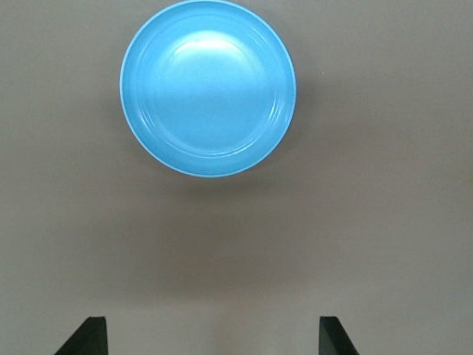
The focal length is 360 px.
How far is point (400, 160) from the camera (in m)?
0.47
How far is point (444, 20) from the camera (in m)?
0.40
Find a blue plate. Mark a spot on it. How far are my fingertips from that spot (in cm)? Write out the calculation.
Where the fingertips would meet: pixel (214, 324), depth ≈ 16.4 cm
Blue plate: pixel (208, 82), depth ≈ 41.8 cm
Forward = object depth − fingertip depth = 41.8 − 16.4 = 25.4 cm
Right of the fingertips ≈ -2.3 cm
Down from the fingertips ≈ -18.5 cm
Straight-line distance = √(forward² + right² + down²) = √(25.4² + (-2.3)² + (-18.5)²) = 31.5 cm
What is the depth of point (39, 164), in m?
0.46
